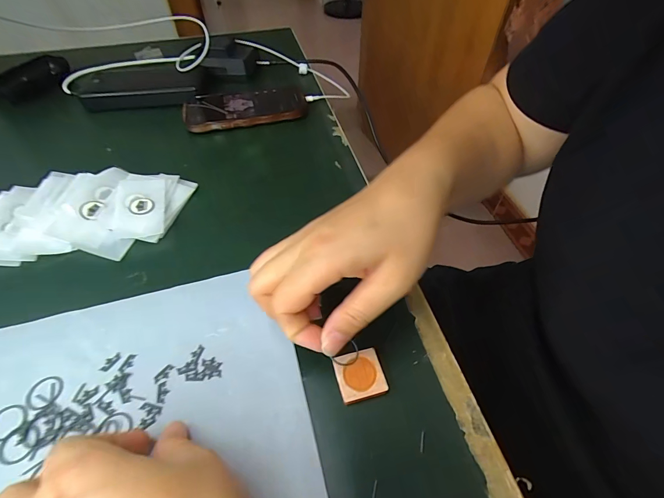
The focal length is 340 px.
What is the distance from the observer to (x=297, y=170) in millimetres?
371

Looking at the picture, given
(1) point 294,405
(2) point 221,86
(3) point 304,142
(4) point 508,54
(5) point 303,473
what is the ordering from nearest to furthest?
(5) point 303,473 → (1) point 294,405 → (3) point 304,142 → (2) point 221,86 → (4) point 508,54

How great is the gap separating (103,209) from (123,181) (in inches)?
1.40

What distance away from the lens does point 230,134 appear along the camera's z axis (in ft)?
1.361

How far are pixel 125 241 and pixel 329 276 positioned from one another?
20.5 centimetres

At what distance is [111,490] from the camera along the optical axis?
0.398ft

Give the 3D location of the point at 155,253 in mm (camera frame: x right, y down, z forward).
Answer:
(-157, 4, 303)

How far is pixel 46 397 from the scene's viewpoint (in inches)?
8.58

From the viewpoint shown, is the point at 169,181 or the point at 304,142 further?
the point at 304,142

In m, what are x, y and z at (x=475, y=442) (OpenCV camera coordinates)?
(0.084, 0.114, 0.200)

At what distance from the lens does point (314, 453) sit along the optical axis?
199 millimetres

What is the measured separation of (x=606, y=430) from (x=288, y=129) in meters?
0.397

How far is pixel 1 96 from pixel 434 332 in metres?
0.601

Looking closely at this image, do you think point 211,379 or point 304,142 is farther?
point 304,142

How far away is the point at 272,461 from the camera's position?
0.195 m

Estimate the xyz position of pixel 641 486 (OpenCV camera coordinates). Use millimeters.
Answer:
(170, 131, 187)

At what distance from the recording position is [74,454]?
0.135 m

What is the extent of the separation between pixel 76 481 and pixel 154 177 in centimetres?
27.8

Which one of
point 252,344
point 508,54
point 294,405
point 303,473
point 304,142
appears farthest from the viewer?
point 508,54

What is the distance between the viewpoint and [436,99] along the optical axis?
108.9cm

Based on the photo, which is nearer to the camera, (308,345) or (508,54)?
(308,345)

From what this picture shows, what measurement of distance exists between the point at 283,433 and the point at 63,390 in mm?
147

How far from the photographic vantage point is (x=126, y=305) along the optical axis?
26.0cm
